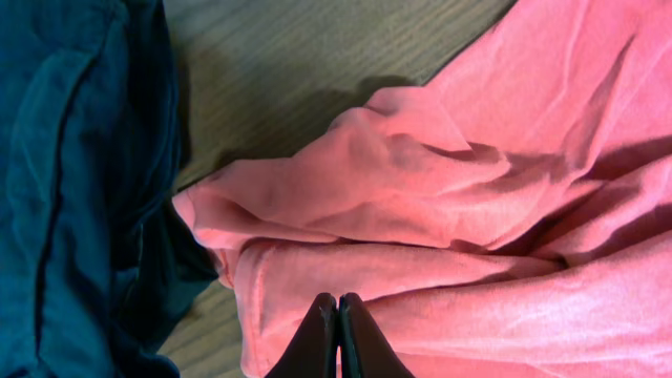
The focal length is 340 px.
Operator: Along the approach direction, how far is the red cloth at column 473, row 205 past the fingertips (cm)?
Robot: About 8.2 cm.
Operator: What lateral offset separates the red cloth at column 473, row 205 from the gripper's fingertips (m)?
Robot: 0.069 m right, roughly.
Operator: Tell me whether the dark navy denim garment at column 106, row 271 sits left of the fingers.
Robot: Yes.
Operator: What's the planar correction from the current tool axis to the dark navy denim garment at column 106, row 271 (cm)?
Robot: You'd move 9.6 cm left and 2.1 cm down.
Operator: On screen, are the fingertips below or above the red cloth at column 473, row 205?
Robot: In the photo, the fingertips are below the red cloth at column 473, row 205.
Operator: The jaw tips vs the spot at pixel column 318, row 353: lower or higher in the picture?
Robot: The jaw tips are higher in the picture.
